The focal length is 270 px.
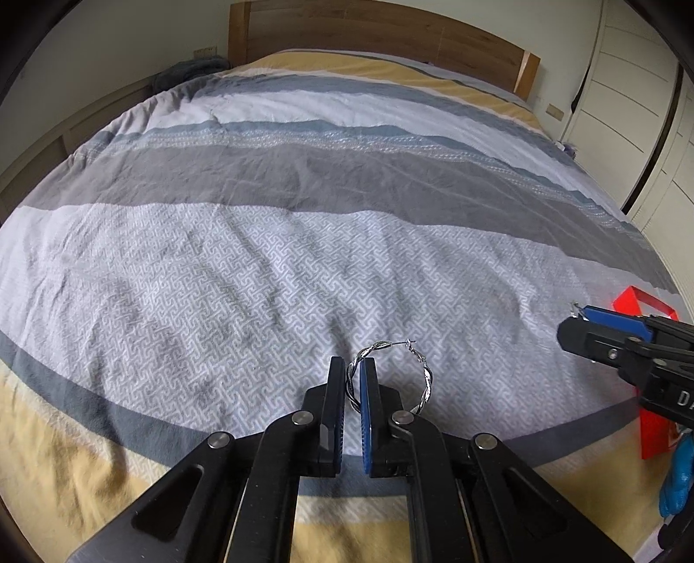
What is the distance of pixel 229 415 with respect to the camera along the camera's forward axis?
0.368 ft

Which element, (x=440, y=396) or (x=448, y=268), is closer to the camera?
(x=440, y=396)

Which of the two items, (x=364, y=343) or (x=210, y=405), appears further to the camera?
(x=364, y=343)

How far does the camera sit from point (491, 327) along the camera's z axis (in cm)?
16.1

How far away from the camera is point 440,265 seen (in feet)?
0.623

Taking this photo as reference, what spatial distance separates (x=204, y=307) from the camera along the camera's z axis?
149mm

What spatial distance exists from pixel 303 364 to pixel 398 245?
11.2 cm

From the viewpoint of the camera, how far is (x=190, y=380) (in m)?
0.119

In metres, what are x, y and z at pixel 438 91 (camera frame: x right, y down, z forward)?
(0.378, -0.807, 0.880)

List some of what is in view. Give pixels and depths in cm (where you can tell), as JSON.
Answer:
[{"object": "striped bedspread", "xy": [258, 269], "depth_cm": 17.3}, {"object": "wooden headboard", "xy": [389, 25]}]

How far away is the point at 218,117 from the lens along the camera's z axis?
0.395m

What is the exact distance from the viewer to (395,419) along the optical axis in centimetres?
7.0

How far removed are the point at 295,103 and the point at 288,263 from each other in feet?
1.532

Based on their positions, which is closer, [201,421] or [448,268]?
[201,421]

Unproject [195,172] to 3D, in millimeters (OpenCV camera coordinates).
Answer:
(-172, -127, 254)

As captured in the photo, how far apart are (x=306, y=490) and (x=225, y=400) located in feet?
0.197

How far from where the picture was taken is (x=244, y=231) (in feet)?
0.644

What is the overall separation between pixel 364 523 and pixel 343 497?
0.017 metres
